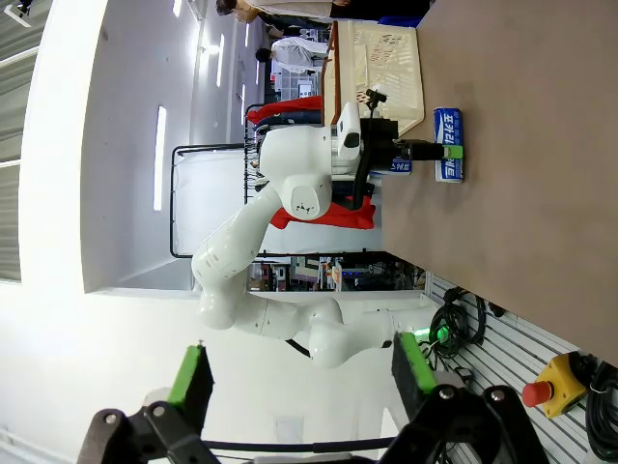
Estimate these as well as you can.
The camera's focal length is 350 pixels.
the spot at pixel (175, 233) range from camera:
279 cm
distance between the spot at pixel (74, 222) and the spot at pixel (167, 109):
195 cm
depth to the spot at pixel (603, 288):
25 cm
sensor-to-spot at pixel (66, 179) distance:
191 cm
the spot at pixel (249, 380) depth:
207 cm
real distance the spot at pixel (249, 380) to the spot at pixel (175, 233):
142 cm
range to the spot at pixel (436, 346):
89 cm
